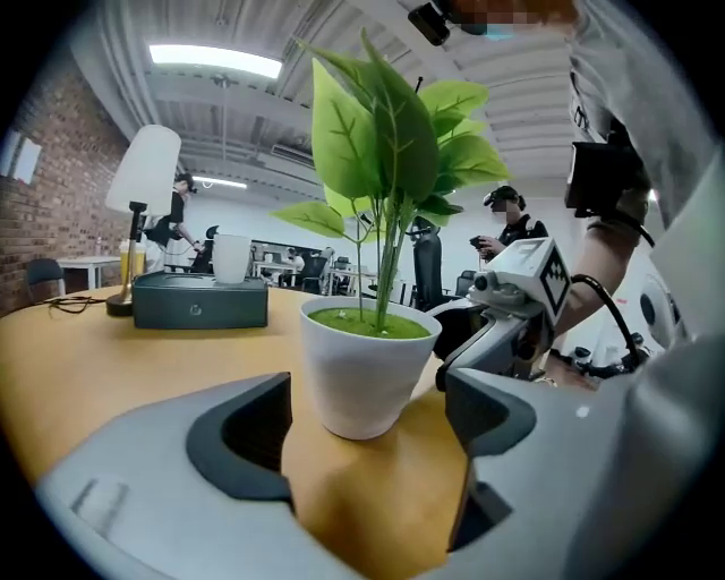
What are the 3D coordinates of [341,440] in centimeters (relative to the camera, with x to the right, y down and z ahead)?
(-2.1, 12.5, 11.2)

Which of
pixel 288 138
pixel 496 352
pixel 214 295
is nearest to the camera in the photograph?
pixel 496 352

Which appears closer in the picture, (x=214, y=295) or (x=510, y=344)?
(x=510, y=344)

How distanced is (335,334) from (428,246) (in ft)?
2.934

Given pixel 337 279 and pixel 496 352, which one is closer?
pixel 496 352

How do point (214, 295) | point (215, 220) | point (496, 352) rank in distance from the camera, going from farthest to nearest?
point (215, 220) > point (214, 295) > point (496, 352)

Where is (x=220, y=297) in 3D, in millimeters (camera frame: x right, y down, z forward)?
(-239, 15, 230)

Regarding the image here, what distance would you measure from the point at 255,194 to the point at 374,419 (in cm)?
554.5

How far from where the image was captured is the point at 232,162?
7.713ft

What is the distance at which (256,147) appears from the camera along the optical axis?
90.84 inches

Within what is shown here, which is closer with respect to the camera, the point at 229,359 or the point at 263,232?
the point at 229,359

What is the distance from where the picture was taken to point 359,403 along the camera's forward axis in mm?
101

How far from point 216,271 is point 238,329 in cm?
12.6

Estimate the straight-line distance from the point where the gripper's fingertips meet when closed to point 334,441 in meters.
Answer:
0.078

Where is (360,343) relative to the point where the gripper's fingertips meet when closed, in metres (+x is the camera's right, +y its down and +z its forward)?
(-0.012, -0.019, -0.007)

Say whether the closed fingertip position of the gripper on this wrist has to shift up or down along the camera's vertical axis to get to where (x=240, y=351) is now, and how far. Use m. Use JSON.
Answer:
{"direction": "down", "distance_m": 0.035}

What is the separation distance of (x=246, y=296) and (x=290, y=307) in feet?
0.652

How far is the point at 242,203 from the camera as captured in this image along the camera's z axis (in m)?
3.747

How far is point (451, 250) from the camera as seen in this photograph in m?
3.413

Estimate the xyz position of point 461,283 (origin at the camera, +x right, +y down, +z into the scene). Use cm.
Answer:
(188.2, -8.7, 314.2)

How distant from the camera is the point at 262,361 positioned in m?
0.190

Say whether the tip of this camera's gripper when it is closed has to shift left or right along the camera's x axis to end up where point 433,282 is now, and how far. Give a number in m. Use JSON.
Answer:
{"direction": "right", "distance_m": 0.346}

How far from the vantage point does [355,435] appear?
0.113 meters

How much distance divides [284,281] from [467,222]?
4076mm

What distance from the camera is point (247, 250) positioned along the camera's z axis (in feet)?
1.007

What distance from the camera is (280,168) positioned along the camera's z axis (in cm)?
271.2

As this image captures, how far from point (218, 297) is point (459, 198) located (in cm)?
416.1
